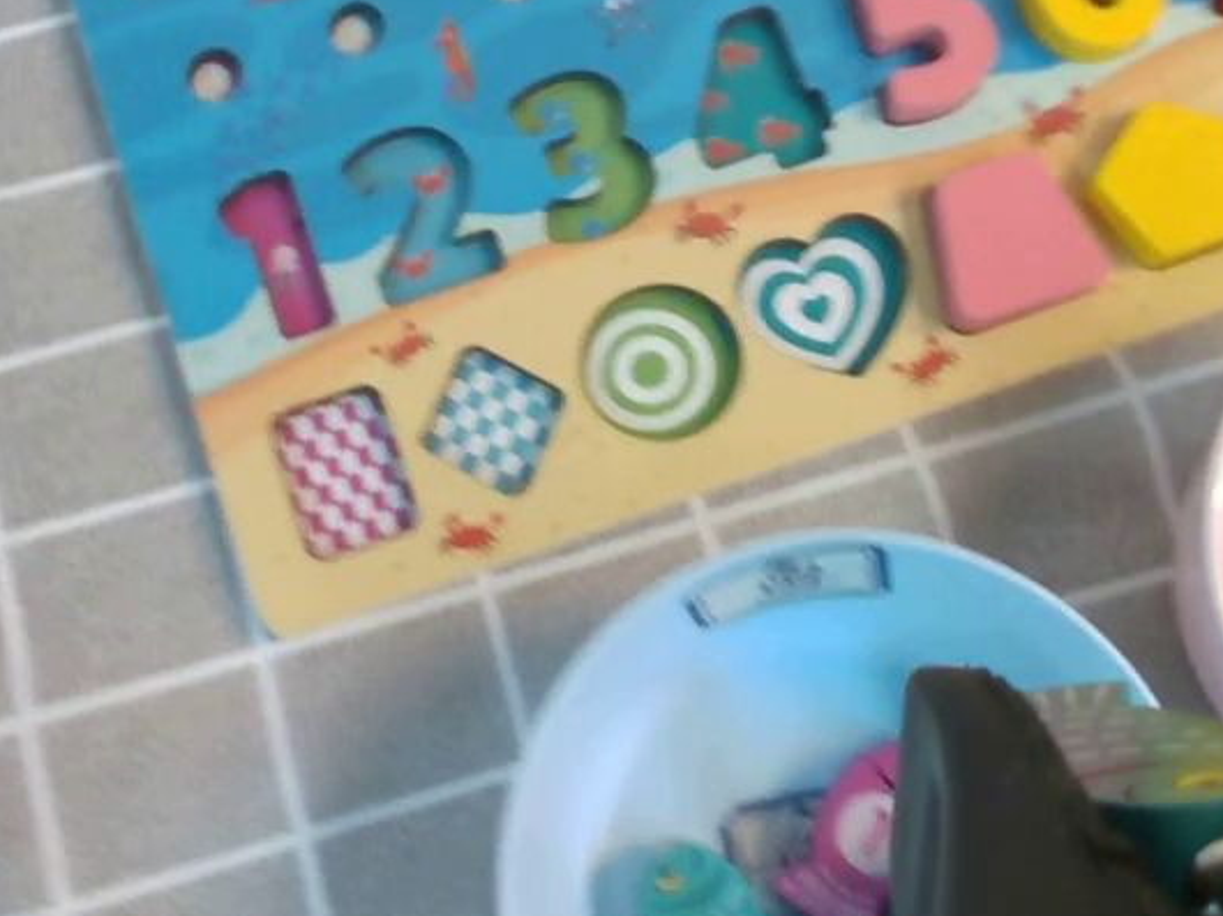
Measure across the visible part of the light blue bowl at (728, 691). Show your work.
True size: about 11.2 cm
Opposite edges: (500, 895), (1015, 575)
Apparent size = sqrt((1015 - 500)^2 + (895 - 575)^2) = 606 px
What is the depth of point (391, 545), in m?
0.315
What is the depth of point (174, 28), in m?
0.350
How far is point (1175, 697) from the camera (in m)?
0.302
